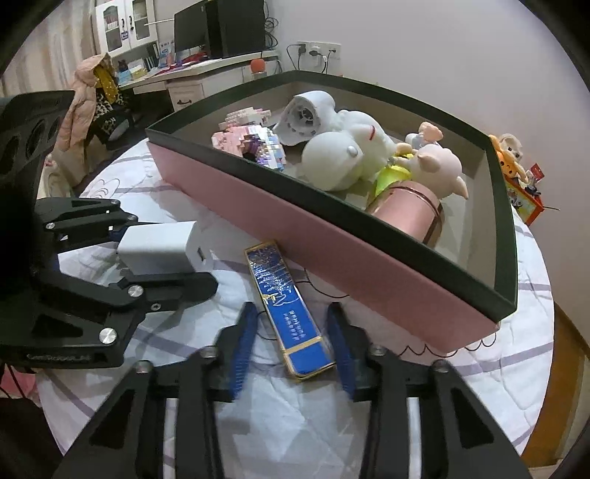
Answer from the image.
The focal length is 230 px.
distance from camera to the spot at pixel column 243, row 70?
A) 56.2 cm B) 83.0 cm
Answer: B
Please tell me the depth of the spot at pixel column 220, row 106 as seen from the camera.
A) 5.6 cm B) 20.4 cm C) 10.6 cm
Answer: B
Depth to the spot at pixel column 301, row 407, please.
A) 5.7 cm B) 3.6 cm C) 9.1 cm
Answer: C
